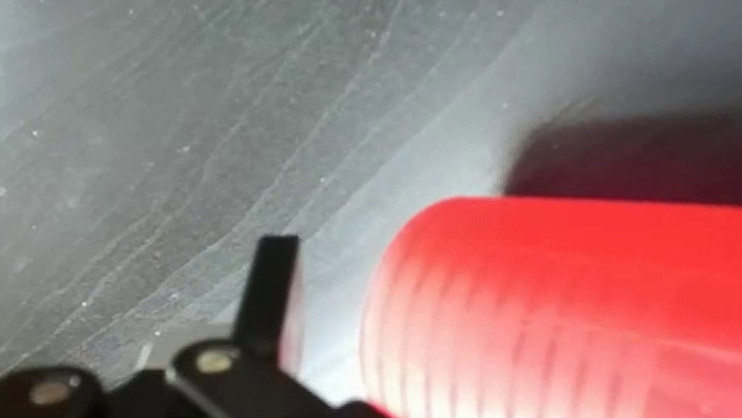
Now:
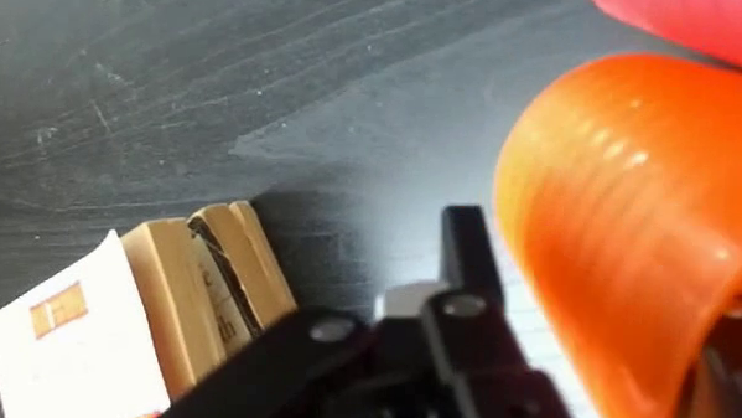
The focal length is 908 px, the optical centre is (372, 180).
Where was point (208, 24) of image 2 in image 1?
hidden
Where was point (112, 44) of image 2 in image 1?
out of view
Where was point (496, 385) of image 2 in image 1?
on the gripper
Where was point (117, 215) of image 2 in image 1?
out of view
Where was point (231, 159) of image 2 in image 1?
out of view
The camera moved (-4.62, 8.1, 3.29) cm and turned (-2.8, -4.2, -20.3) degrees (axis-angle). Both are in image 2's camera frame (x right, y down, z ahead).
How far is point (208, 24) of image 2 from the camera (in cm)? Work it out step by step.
In image 1: hidden, so can't triangulate
Depth ≈ 32.5 cm
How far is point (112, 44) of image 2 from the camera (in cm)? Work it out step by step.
In image 1: out of view, so can't triangulate
Depth ≈ 36.3 cm
